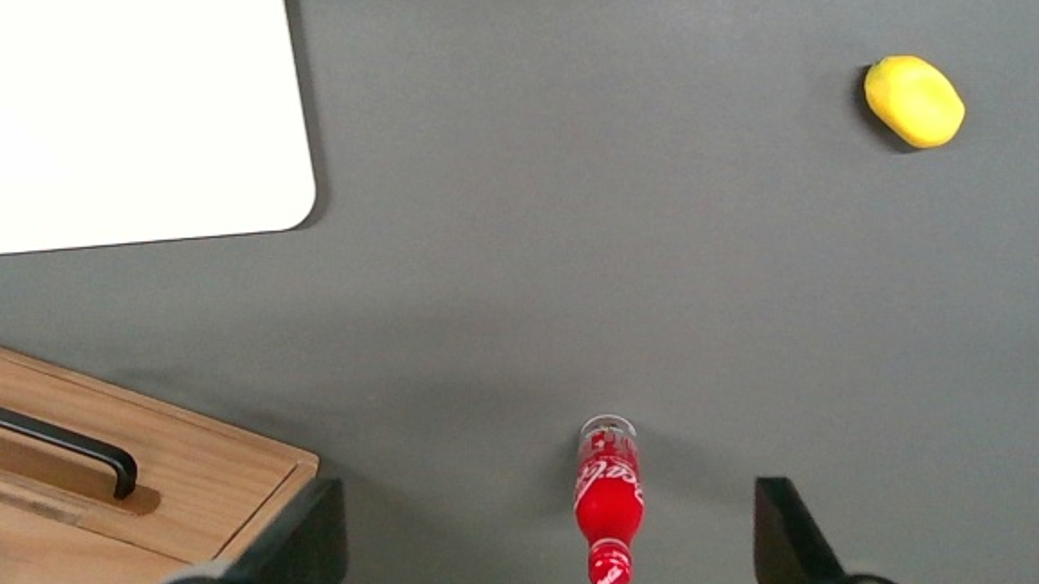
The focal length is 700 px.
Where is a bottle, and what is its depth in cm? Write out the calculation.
Pixel: (608, 505)
Edge pixels: (574, 503), (644, 503)
Size in the image = 644 − 574 = 70 px
Actual size ≈ 5.2 cm
Depth = focal length × actual size / size in the image = 700 × 5.2 / 70 = 52.0 cm
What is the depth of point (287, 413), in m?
0.62
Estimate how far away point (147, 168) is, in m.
0.57
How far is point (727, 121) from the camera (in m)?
0.57
